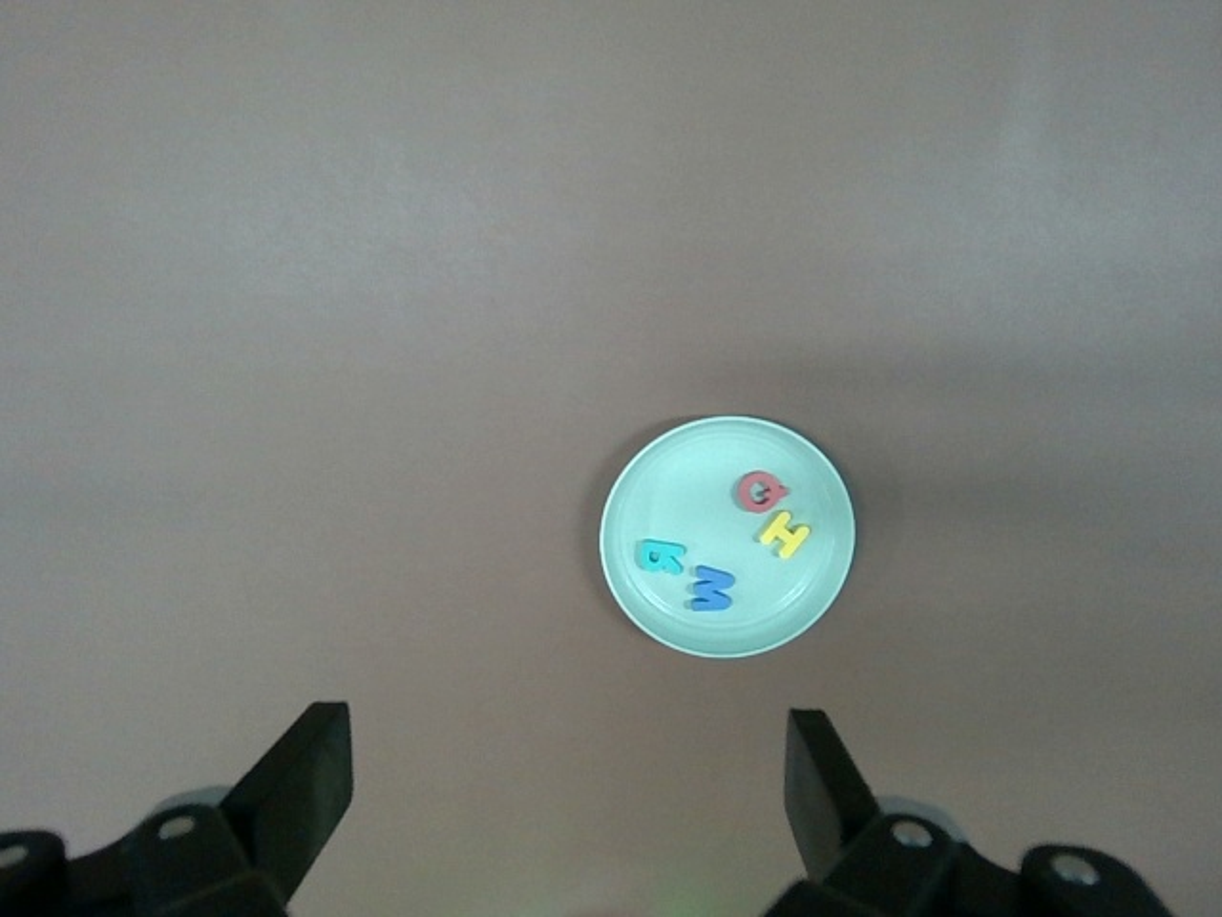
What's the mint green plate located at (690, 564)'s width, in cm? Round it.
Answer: ~20cm
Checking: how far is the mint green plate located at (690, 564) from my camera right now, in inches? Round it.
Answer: ~24in
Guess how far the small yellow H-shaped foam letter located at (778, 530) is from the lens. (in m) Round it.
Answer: ~0.59m
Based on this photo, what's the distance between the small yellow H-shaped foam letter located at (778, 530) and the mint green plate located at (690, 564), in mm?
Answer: ~76mm
